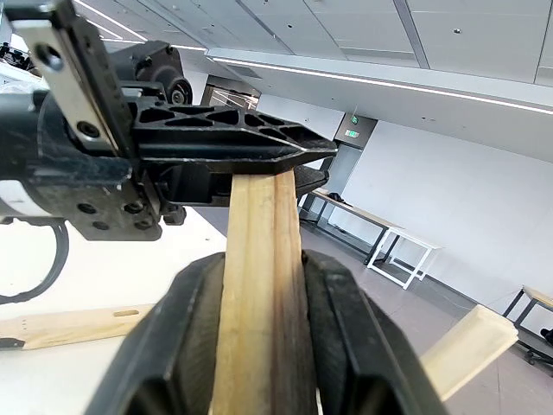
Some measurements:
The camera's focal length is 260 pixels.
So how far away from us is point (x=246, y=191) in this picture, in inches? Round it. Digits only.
4
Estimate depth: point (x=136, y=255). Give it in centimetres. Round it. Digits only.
49
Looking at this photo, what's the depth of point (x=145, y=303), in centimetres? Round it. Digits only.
38
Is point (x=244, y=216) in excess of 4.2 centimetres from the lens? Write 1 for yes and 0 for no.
1
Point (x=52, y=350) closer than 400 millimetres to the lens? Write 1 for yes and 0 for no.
1
